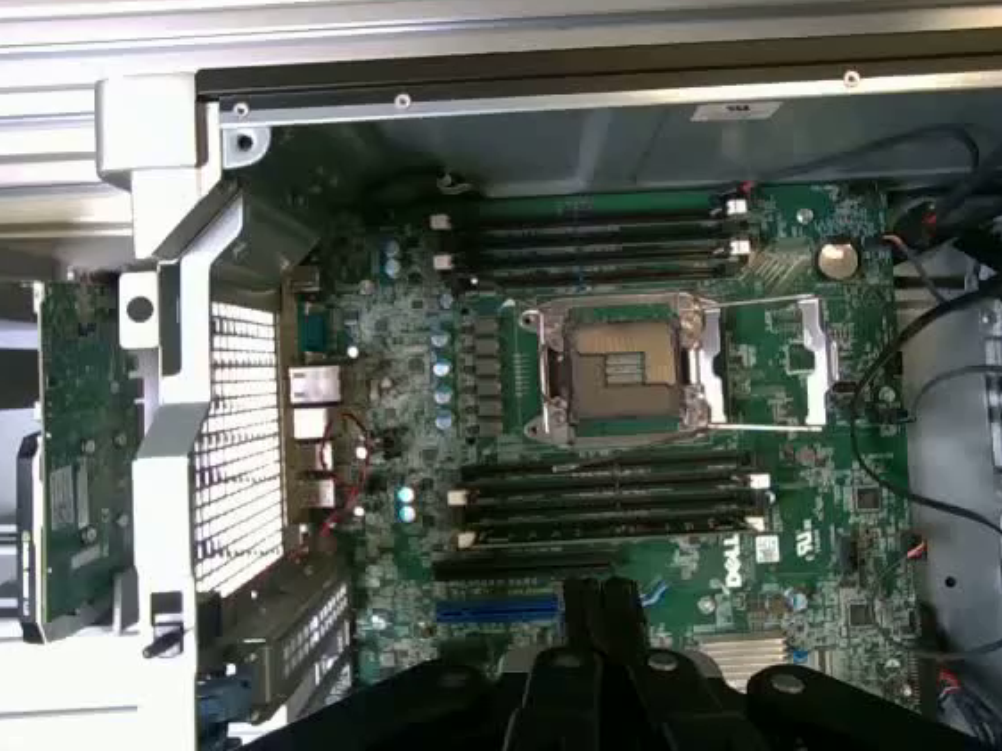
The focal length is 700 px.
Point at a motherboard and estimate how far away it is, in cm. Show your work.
Pixel: (550, 389)
Endpoints: (288, 442), (846, 444)
Size in pixels = √((846 − 288)² + (444 − 442)²) = 558 px
Real size ≈ 27.7 cm
Depth = focal length × real size ÷ size in pixels = 700 × 27.7 ÷ 558 = 34.7 cm
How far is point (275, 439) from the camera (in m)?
0.32
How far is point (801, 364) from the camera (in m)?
0.36
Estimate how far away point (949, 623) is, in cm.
36.4
